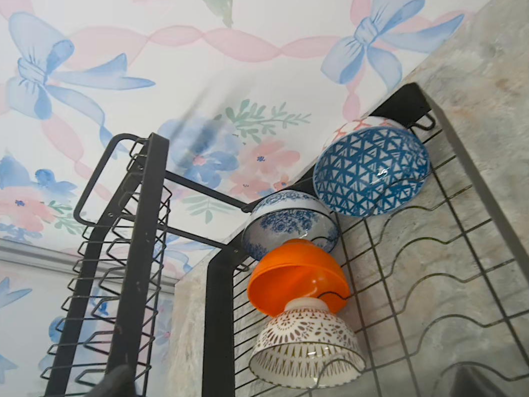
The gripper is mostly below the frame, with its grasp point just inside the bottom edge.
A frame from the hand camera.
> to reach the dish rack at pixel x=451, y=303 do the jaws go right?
yes
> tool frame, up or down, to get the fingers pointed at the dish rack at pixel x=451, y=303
Move down.
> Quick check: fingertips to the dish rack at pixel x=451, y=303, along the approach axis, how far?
That'd be 0.169 meters.
